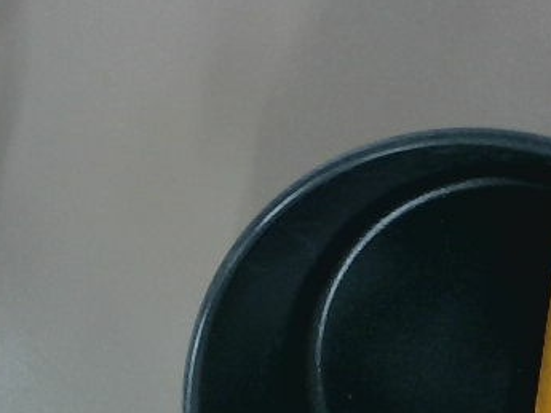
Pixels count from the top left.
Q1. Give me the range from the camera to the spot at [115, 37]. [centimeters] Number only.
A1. 35.5

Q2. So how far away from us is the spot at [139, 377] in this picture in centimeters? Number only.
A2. 35.0

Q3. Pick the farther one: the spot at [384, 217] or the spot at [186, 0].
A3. spot at [186, 0]

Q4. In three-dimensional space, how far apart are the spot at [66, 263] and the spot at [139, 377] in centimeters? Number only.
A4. 6.8

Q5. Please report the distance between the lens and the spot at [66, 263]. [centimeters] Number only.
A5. 36.9

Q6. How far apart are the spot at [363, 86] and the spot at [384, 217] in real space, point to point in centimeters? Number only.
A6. 5.5

